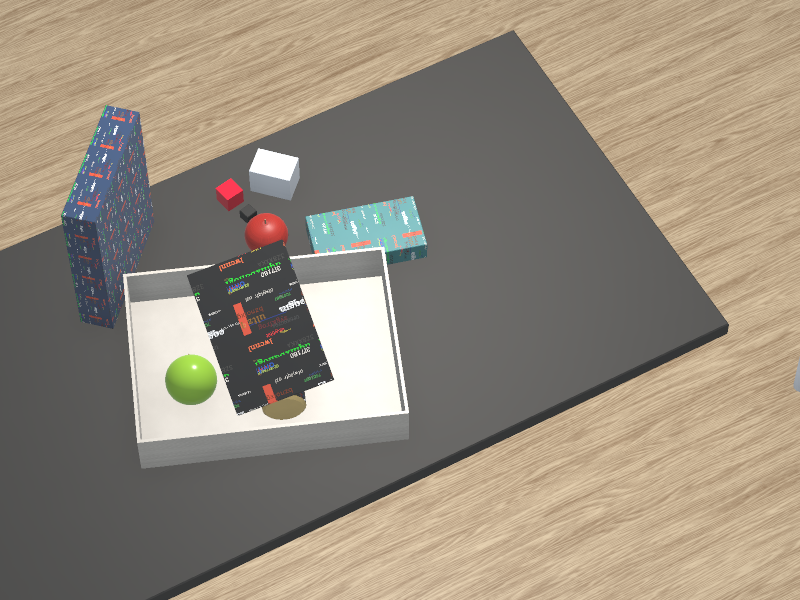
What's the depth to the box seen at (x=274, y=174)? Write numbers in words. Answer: fourteen feet
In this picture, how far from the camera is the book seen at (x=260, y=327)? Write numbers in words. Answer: thirteen feet
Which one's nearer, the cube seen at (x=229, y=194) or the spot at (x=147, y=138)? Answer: the cube seen at (x=229, y=194)
